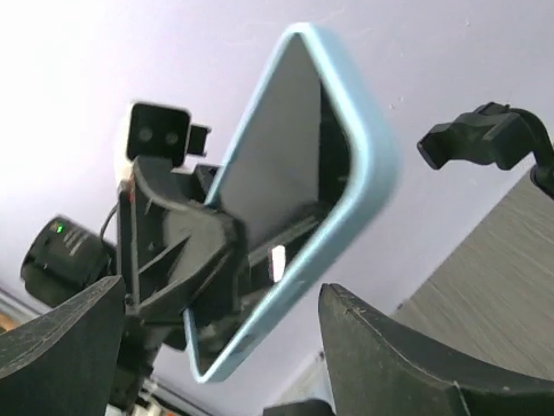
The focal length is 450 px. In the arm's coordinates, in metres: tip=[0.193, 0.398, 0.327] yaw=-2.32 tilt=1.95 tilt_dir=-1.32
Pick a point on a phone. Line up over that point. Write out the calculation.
Phone: at (289, 141)
Spot straight below the gripper: below the image
Offset right in the image ≈ 0.053 m
Offset up in the image ≈ 0.004 m
Image right, in the arm's axes = (cos(yaw), sin(yaw)) = (cos(-2.32), sin(-2.32)) = (-0.681, -0.732)
Image up, in the arm's axes = (-sin(yaw), cos(yaw)) = (0.732, -0.681)
Move = offset right · image right + offset up · image up = 0.053 · (-0.681, -0.732) + 0.004 · (0.732, -0.681) = (-0.033, -0.042) m
New position = tip + move = (0.193, 0.398) + (-0.033, -0.042) = (0.160, 0.356) m
Distance to move = √((-0.033)² + (-0.042)²) = 0.053 m
Lined up before the move (within 0.02 m)? 0.053 ≥ 0.02, so no
